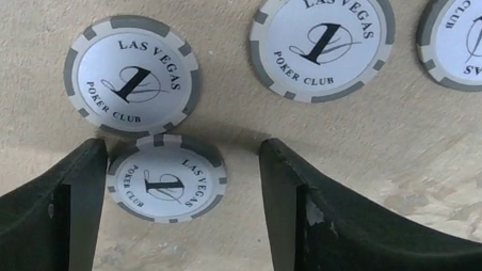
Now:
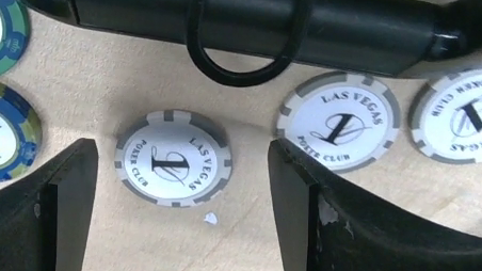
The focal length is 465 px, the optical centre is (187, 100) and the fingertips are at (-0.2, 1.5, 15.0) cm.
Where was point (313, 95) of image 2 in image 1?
out of view
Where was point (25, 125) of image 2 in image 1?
out of view
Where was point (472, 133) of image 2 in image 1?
out of view
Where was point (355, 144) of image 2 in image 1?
[341, 64]
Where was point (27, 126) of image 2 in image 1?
out of view
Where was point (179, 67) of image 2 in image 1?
out of view
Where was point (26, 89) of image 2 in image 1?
out of view
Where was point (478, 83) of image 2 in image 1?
out of view
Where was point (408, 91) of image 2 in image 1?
out of view
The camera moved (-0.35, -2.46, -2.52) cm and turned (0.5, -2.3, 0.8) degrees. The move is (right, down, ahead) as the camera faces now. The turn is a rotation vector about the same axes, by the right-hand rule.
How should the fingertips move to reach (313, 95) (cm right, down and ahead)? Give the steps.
Match in image 1: out of view, so can't triangulate
Depth by eye ≈ 14.6 cm
Right of the camera = (x - centre x) * depth / focal length = (313 - 187) * 14.6 / 465 = 4.0 cm
Down from the camera = (y - centre y) * depth / focal length = (95 - 100) * 14.6 / 465 = -0.2 cm
Offset = (right, down, depth) - fingertips = (4.0, -0.2, 14.6) - (-0.2, 1.5, 15.0) = (4.2, -1.7, -0.4) cm
Between the fingers? maybe
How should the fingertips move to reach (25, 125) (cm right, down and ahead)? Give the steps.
Match in image 1: out of view, so can't triangulate
Depth by eye ≈ 15.2 cm
Right of the camera = (x - centre x) * depth / focal length = (25 - 187) * 15.2 / 465 = -5.3 cm
Down from the camera = (y - centre y) * depth / focal length = (125 - 100) * 15.2 / 465 = 0.8 cm
Offset = (right, down, depth) - fingertips = (-5.3, 0.8, 15.2) - (-0.2, 1.5, 15.0) = (-5.1, -0.7, 0.2) cm
Between the fingers? no
